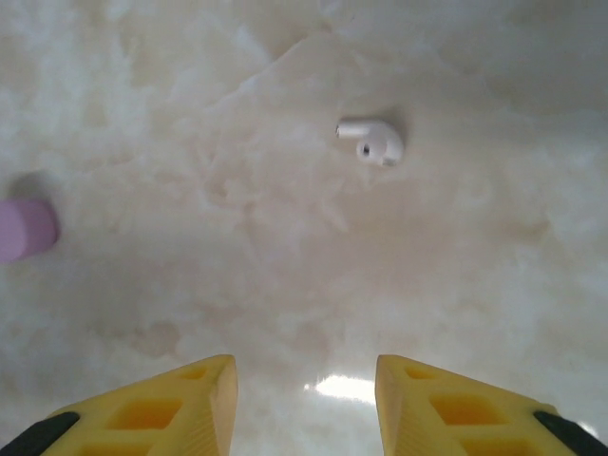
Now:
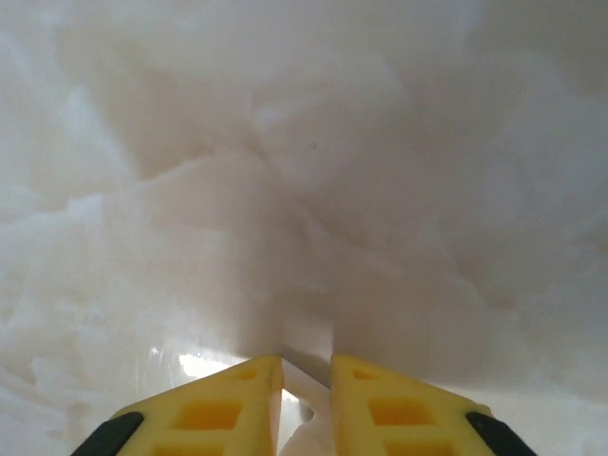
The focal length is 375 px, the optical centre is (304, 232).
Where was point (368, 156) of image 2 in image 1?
[381, 13]
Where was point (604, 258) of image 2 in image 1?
[524, 26]
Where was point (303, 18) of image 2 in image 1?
out of view
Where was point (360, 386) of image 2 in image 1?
on the gripper
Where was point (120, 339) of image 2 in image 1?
[268, 155]
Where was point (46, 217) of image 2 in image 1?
[229, 96]
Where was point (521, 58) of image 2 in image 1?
out of view
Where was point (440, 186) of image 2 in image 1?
[421, 16]
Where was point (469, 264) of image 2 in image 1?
[447, 54]
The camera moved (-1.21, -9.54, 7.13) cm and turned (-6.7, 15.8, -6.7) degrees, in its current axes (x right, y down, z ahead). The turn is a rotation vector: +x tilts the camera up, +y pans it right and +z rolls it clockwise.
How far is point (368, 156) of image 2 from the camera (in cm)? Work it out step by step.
In image 1: (381, 13)
Lens distortion: small
With the camera's turn undone = (381, 13) rotated by (6.7, -15.8, 6.7) degrees = (307, -38)
Parallax in y = -38 - 156 = -194 px
Pixels from centre = -38 - 232 = -270 px
Depth = (focal length × move down - pixels from centre × move ahead) / parallax = (375 × (-9.54) - (-270) × 7.13) / (-194) = (-3577.5 - (-1925.1)) / (-194) = -1652.4 / (-194) = 8.5 cm
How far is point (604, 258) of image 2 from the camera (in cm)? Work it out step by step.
In image 1: (524, 26)
Lens distortion: small
With the camera's turn undone = (524, 26) rotated by (6.7, -15.8, 6.7) degrees = (434, 15)
Parallax in y = 15 - 258 = -243 px
Pixels from centre = 15 - 232 = -217 px
Depth = (focal length × move down - pixels from centre × move ahead) / parallax = (375 × (-9.54) - (-217) × 7.13) / (-243) = (-3577.5 - (-1547.21)) / (-243) = -2030.29 / (-243) = 8.4 cm
